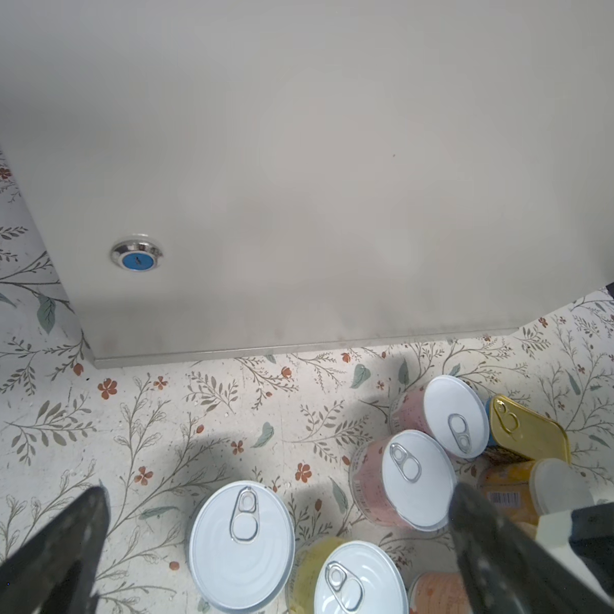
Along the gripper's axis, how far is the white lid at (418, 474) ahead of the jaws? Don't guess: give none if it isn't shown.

14.7 cm along the approach axis.

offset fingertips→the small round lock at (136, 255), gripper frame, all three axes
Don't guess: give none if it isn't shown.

7.2 cm left, 2.9 cm up and 11.4 cm forward in the hand's frame.

